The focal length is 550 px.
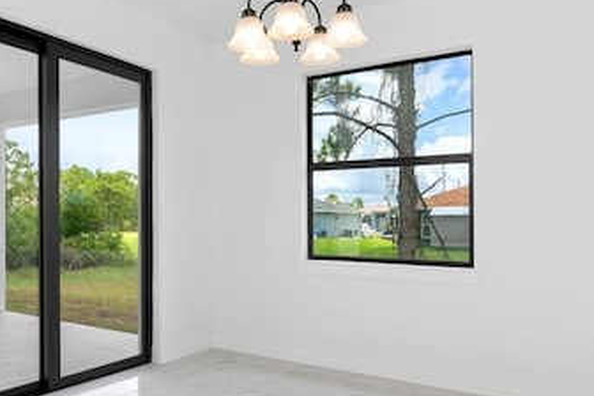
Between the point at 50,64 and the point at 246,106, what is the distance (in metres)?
1.66

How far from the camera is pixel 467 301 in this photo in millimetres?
3760

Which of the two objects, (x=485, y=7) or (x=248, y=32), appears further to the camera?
(x=485, y=7)

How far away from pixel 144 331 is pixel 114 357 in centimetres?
32

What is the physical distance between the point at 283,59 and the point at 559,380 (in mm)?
2945

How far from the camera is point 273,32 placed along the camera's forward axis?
224cm

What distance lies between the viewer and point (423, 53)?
4.01 meters

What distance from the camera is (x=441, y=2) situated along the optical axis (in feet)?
12.9

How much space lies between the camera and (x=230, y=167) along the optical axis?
186 inches

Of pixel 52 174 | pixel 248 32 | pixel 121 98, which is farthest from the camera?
pixel 121 98

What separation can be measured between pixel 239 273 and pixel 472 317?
1.88 m

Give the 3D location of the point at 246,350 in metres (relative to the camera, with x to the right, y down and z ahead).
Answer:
(-0.43, 1.29, 4.57)

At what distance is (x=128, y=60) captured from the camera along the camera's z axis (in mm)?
4004

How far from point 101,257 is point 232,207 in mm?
1244

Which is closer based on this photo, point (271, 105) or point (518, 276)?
point (518, 276)

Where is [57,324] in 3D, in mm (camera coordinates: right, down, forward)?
(-1568, 825, 3418)

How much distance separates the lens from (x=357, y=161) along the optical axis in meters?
4.34

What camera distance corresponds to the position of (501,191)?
3.69 meters

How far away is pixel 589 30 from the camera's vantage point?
347 cm

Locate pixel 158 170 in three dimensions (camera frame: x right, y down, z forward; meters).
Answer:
(-1.09, -0.21, 4.23)

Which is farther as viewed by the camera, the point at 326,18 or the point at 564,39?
the point at 326,18

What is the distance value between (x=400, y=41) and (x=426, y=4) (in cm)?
29

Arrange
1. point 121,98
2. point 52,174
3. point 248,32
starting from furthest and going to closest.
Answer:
point 121,98, point 52,174, point 248,32
